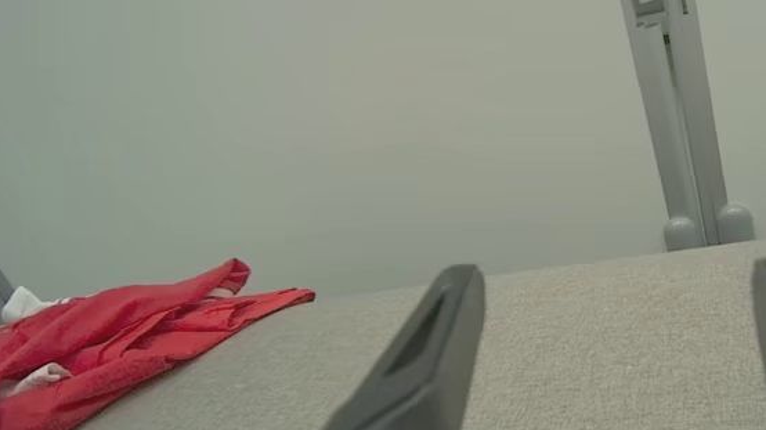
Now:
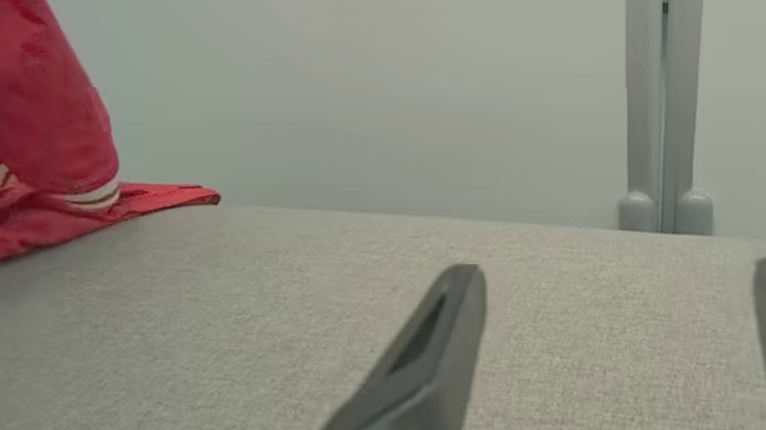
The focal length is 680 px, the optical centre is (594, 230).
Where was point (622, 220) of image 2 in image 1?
[668, 245]
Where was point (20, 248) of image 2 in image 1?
[165, 365]
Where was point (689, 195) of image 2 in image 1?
[726, 210]
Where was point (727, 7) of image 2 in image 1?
[723, 32]
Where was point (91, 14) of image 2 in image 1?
[171, 158]
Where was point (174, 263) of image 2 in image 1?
[295, 353]
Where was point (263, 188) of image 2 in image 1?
[343, 280]
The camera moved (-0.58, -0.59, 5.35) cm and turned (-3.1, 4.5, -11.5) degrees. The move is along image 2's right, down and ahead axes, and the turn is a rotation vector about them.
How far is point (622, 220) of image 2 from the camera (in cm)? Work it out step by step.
Same point in image 1: (668, 245)
Lens distortion: small
With the camera's turn undone = (668, 245) rotated by (3.1, -4.5, 11.5) degrees = (614, 217)
Parallax in x = 614 - 622 = -8 px, too small to triangulate
Depth ~ 69.7 cm
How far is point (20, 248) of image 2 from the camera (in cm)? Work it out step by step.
Same point in image 1: (165, 365)
Lens distortion: too large to triangulate
Depth ~ 38.7 cm
